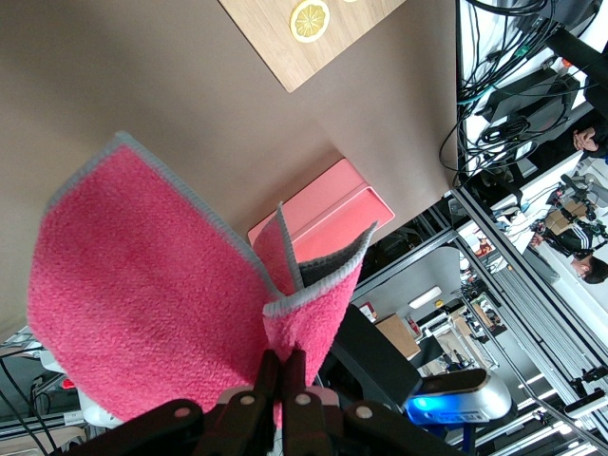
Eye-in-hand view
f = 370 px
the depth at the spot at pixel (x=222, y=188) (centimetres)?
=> 67.7
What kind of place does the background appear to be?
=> a robotics lab or workshop
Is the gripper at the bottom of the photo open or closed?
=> closed
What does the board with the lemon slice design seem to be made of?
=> wood
